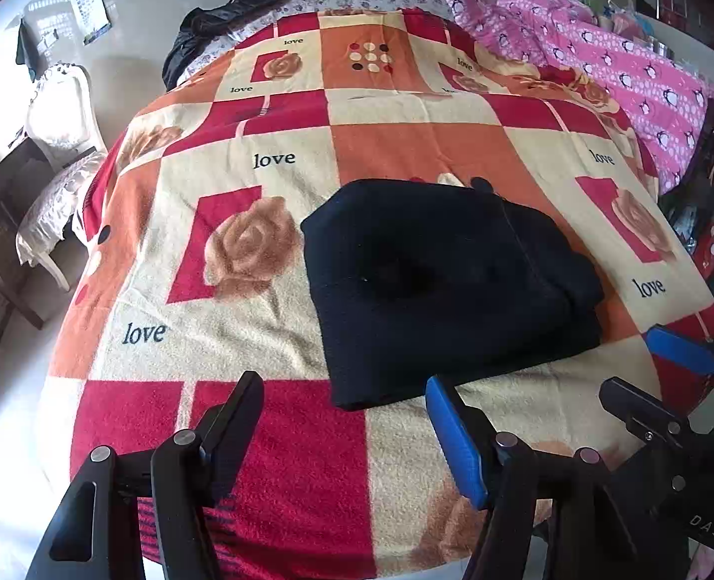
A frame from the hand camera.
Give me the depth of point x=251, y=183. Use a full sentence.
The range from the camera to point x=251, y=183 is 34.4 cm.
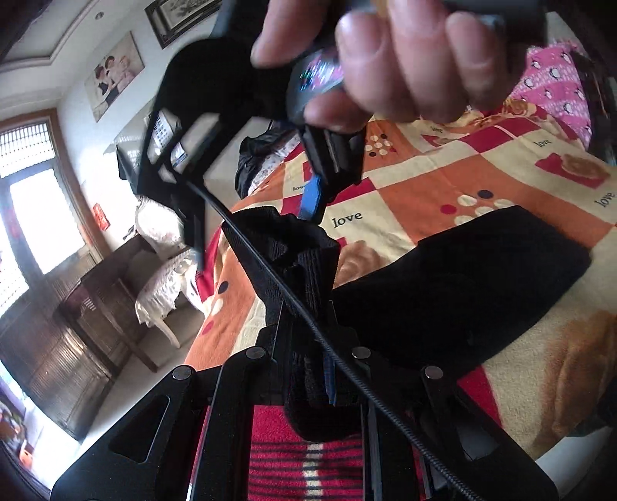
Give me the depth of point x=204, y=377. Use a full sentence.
The range from the camera to point x=204, y=377 is 7.2 cm.
